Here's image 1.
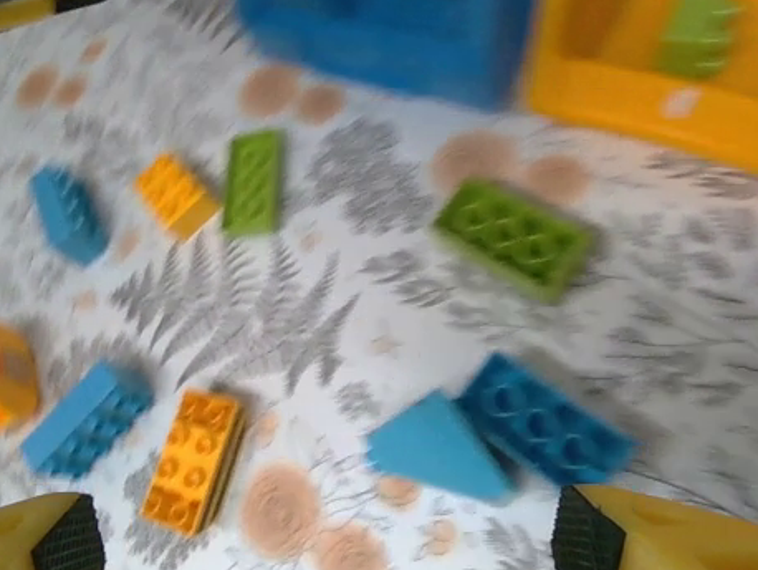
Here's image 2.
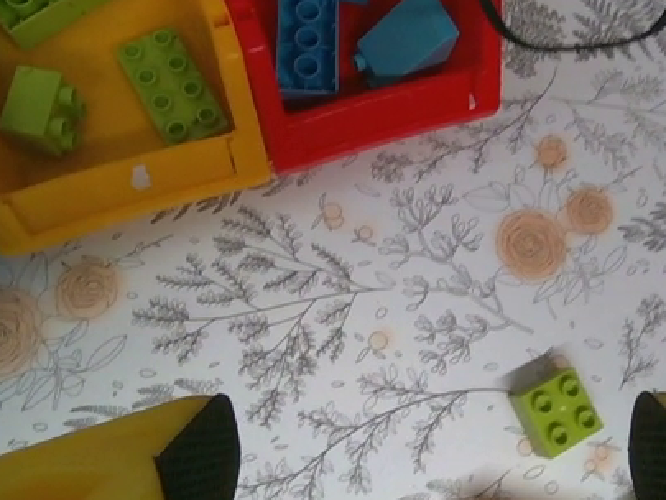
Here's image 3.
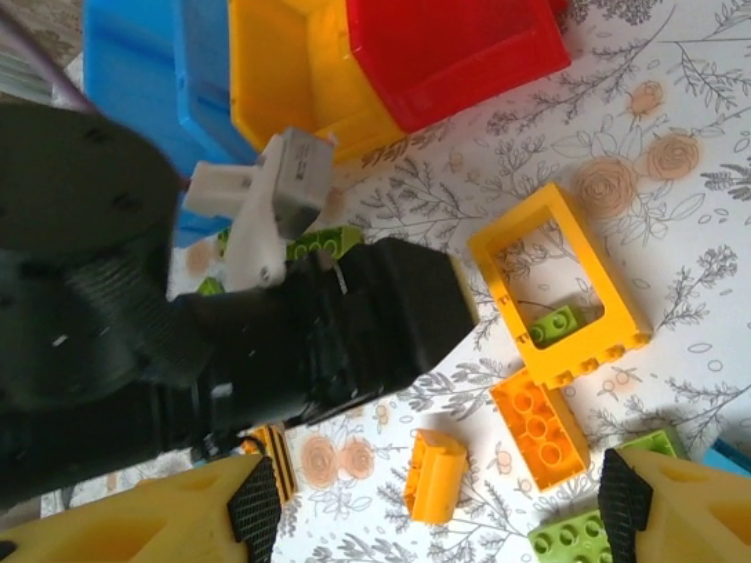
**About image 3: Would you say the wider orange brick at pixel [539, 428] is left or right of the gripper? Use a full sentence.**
To grasp the wider orange brick at pixel [539, 428], the jaws have to slide right.

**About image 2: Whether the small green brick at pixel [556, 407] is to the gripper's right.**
yes

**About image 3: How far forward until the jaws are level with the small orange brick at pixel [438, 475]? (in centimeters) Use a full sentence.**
The axial distance from the jaws to the small orange brick at pixel [438, 475] is 17.2 cm.

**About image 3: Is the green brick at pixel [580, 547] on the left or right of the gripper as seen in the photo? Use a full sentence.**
Relative to the gripper, the green brick at pixel [580, 547] is on the right.

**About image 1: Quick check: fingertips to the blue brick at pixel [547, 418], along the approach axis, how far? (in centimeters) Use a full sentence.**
The remaining forward travel before the fingers are even with the blue brick at pixel [547, 418] is 13.5 cm.

